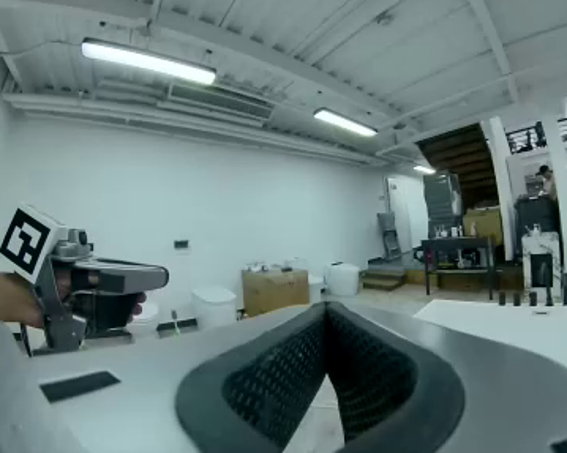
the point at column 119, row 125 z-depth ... 266.1 centimetres
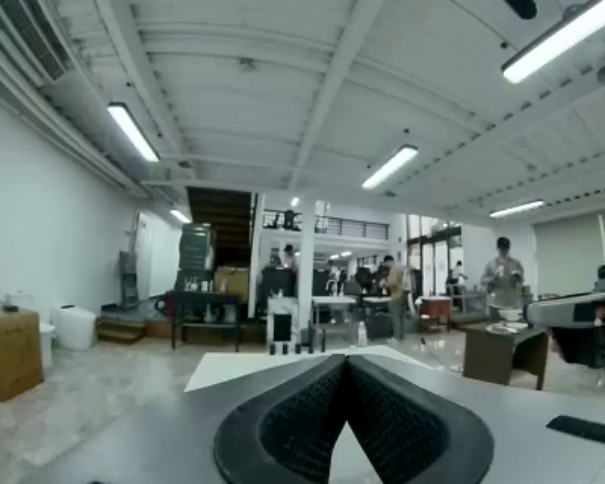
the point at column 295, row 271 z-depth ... 457.5 centimetres
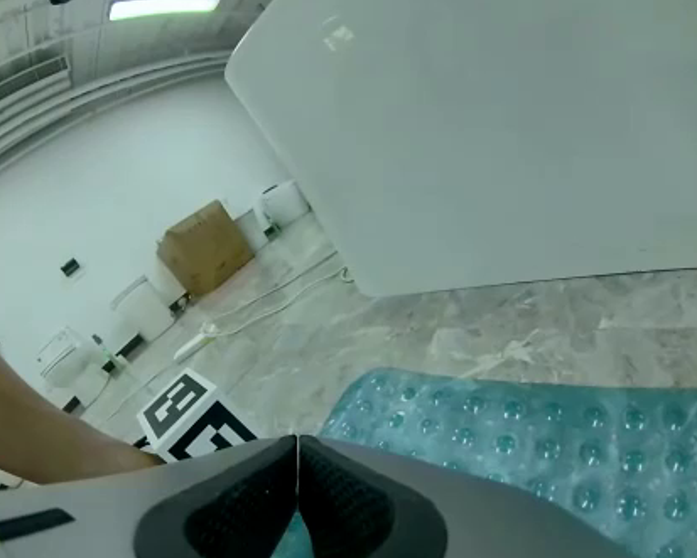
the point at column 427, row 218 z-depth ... 43.4 centimetres
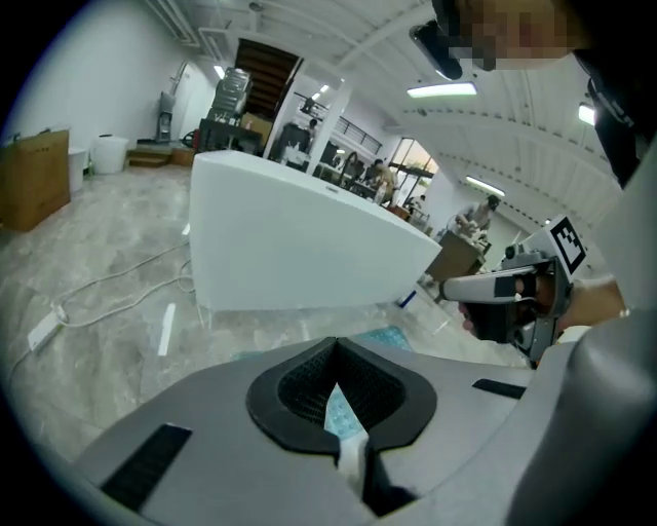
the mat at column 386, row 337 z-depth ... 88.4 centimetres
